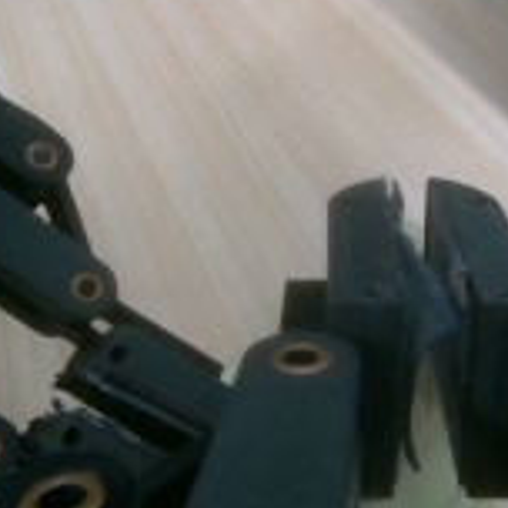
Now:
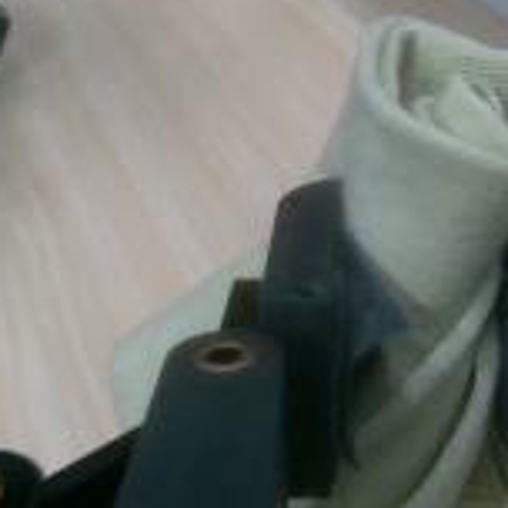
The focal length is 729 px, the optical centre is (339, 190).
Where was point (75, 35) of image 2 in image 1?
[115, 37]
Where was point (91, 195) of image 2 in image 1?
[127, 210]
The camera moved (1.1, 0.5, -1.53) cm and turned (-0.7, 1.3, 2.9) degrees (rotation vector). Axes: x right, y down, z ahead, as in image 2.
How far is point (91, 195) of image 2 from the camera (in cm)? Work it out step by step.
Same point in image 1: (127, 210)
Lens distortion: small
Corrected for the turn = (127, 210) rotated by (0.7, -1.3, -2.9) degrees = (110, 212)
Shift in x = 110 − 91 = 19 px
Pixels from centre = 110 − 339 = -229 px
Depth = (focal length × move right − pixels from centre × move ahead) ÷ shift = (729 × 1.1 − (-229) × (-1.53)) ÷ 19 = (801.9 − 350.37) ÷ 19 = 451.53 ÷ 19 = 23.8 cm
